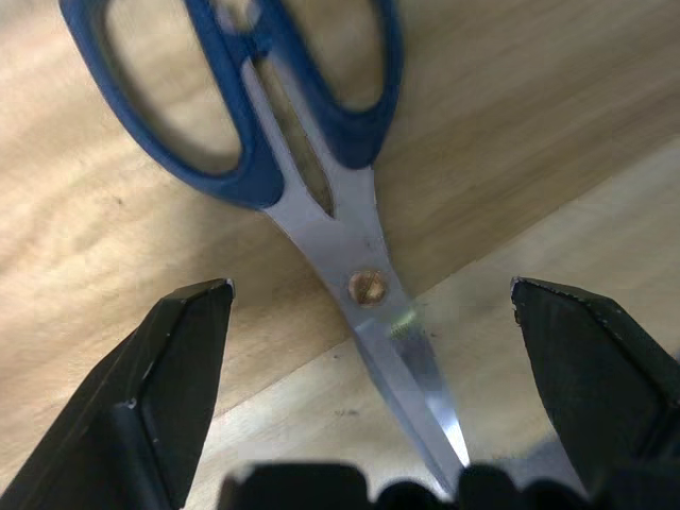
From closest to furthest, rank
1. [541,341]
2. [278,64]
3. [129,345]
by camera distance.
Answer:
1. [129,345]
2. [541,341]
3. [278,64]

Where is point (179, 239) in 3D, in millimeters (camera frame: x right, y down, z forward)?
(-44, -5, 115)

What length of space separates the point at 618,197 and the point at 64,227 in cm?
16.0

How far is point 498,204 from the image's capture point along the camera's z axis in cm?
12.1

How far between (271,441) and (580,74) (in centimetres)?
14.0

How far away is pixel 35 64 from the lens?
4.40 inches

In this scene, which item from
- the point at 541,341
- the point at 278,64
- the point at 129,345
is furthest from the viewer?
the point at 278,64

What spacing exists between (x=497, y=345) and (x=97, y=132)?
0.419 ft

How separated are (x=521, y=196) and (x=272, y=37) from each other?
0.272 feet

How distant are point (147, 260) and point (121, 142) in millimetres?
33

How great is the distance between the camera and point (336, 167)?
0.116 meters

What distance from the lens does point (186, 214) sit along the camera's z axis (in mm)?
115

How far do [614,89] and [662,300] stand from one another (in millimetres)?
65

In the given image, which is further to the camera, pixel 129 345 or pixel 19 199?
pixel 19 199

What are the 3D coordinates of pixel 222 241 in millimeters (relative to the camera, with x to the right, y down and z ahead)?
(-32, -4, 116)

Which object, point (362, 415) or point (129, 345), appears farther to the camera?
point (362, 415)

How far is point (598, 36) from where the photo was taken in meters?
0.121

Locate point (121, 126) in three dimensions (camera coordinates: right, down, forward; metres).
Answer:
(-0.060, -0.036, 0.114)

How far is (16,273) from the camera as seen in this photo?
115 mm

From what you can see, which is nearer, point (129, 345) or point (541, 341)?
point (129, 345)

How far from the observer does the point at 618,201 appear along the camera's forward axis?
12.3 centimetres

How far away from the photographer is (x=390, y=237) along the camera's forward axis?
0.119 m

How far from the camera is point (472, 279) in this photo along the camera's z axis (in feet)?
0.397
